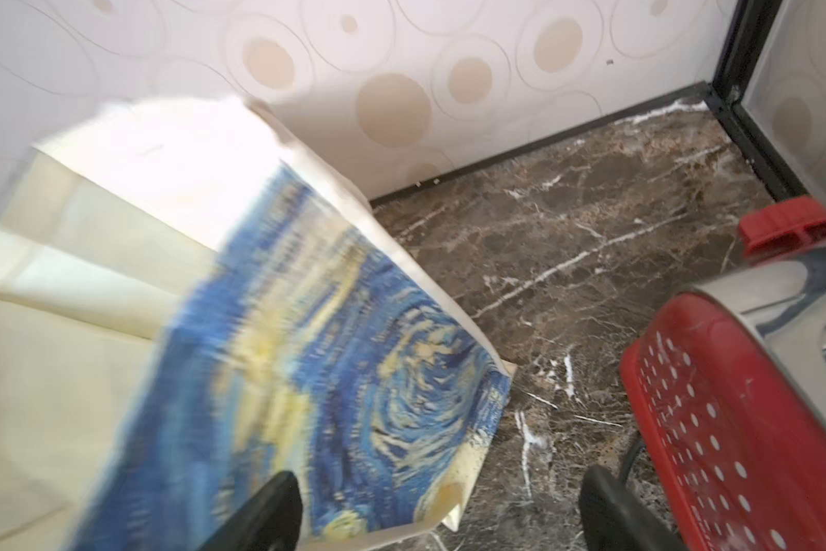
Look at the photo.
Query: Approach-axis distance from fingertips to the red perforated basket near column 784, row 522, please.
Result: 20 mm.
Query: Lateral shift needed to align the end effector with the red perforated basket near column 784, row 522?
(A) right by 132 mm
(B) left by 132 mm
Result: A
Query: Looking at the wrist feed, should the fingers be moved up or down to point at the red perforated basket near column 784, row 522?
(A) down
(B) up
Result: A
